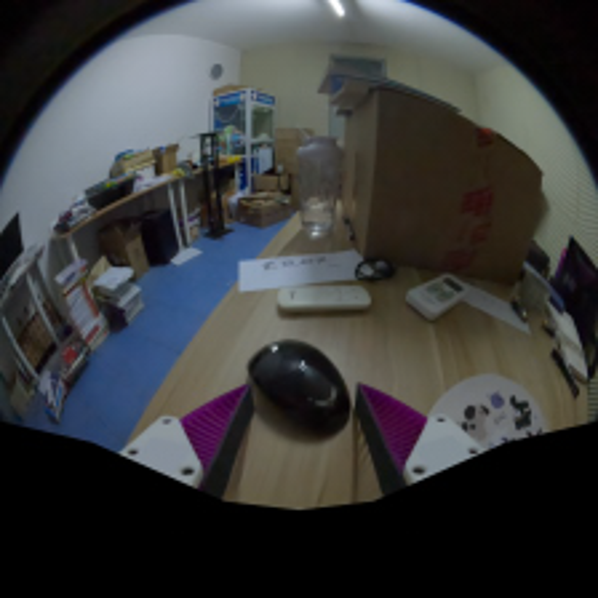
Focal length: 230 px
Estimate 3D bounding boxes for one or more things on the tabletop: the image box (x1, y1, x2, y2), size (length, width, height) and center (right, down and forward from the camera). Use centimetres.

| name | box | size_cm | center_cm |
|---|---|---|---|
| black computer mouse | [248, 339, 350, 432] | [9.4, 5.6, 3.8] | [0.1, 7.6, 19.0] |

